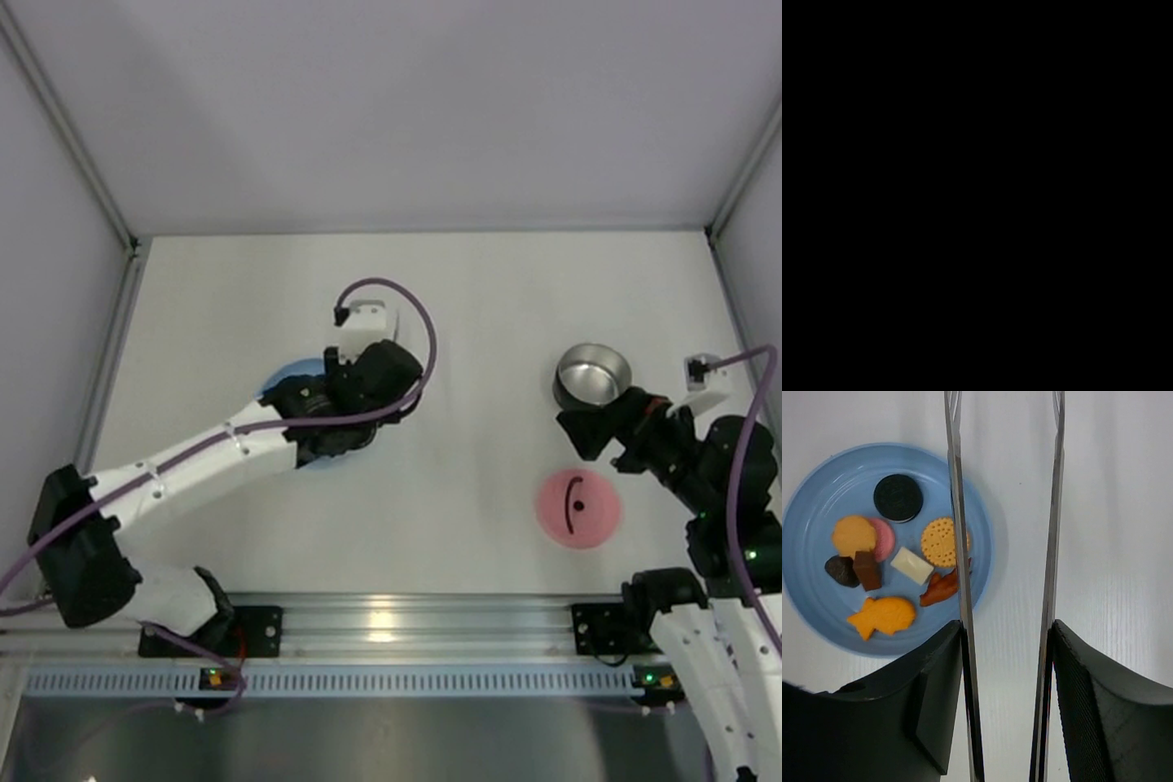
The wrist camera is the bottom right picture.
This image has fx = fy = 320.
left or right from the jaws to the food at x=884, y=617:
left
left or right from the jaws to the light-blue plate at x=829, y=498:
left
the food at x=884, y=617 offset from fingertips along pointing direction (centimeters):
8.7
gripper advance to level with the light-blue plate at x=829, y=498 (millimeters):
181
